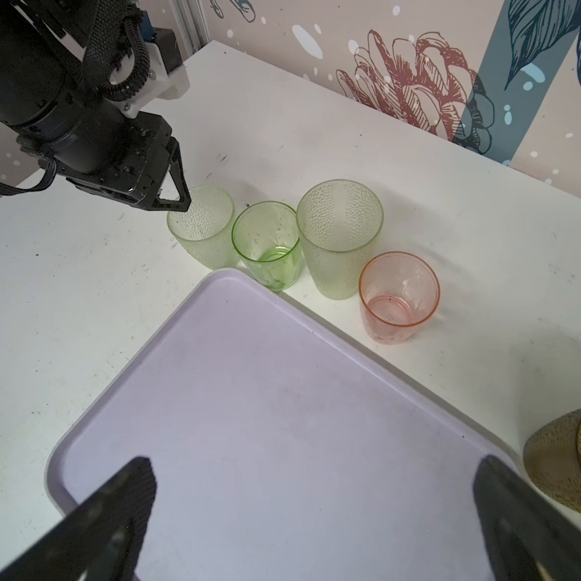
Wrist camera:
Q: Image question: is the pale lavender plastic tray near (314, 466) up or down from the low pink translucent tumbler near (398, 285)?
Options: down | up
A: down
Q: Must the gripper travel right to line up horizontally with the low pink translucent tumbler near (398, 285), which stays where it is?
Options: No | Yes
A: Yes
